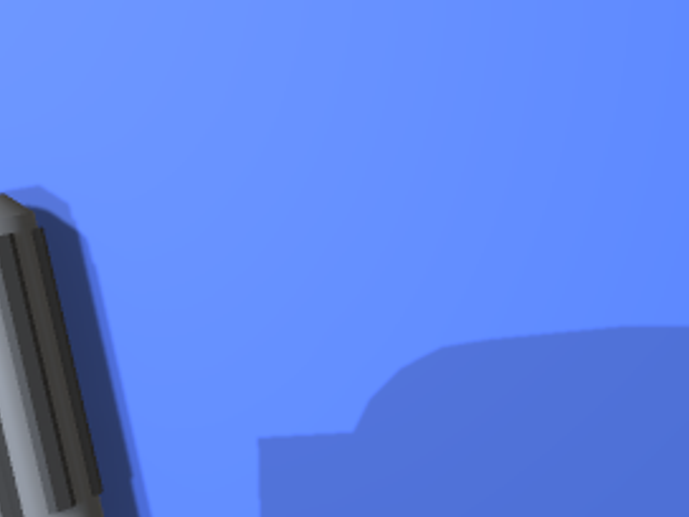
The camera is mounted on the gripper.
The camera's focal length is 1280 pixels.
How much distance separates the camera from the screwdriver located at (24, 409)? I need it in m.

Roughly 0.163 m.

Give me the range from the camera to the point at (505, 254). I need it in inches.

The depth is 6.5 in.

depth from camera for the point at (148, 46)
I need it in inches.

It's roughly 6.6 in from the lens.

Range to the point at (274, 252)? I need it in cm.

That's 17.0 cm.

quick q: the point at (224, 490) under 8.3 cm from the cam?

No.

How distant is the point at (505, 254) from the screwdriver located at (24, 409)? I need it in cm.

Around 6.3 cm.

